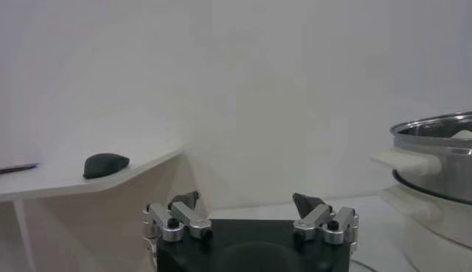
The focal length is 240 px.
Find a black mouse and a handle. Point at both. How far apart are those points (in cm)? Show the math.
Black mouse: pixel (104, 163), depth ≈ 48.4 cm
Handle: pixel (408, 162), depth ≈ 31.2 cm
Gap in the image plane ≈ 49.0 cm
Depth gap = 48.4 - 31.2 = 17.2 cm
Straight-line distance = √(gap in the image plane² + depth gap²) = √(49.0² + 17.2²) = 51.9 cm
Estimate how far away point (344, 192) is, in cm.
68.6
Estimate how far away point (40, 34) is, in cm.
75.8
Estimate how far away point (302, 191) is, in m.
0.706
